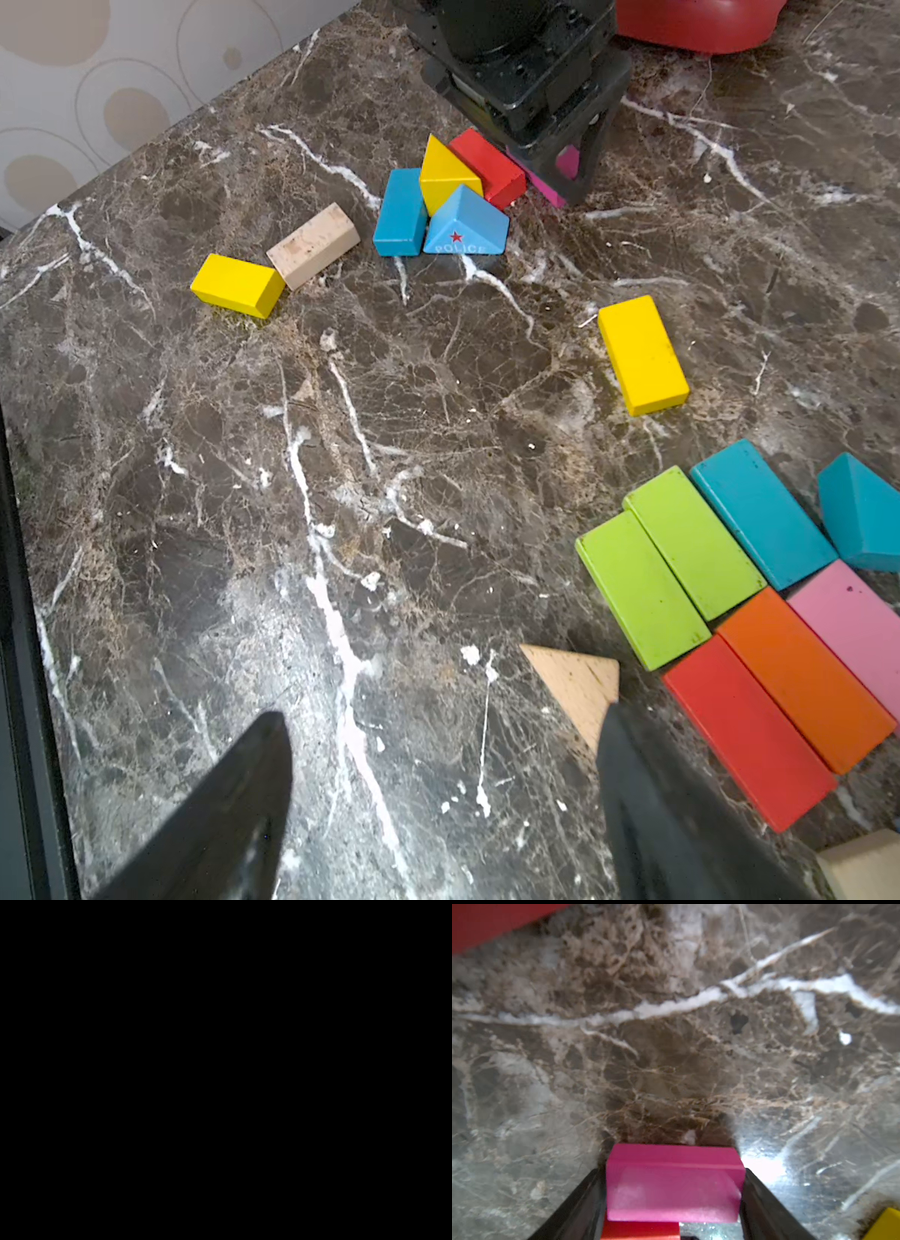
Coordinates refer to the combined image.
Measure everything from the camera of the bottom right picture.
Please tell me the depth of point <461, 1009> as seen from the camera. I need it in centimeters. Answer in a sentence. The z-distance from the camera to point <461, 1009> is 7.5 cm.
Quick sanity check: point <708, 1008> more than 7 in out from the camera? no
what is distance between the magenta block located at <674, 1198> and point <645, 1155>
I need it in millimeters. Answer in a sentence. The vector from the magenta block located at <674, 1198> to point <645, 1155> has a length of 22 mm.
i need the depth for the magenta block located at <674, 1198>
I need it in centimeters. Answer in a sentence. From where the picture was taken, the magenta block located at <674, 1198> is about 8.4 cm away.
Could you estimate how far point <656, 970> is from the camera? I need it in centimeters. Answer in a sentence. Seen from the camera, point <656, 970> lies at a depth of 7.7 cm.
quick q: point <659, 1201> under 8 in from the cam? yes
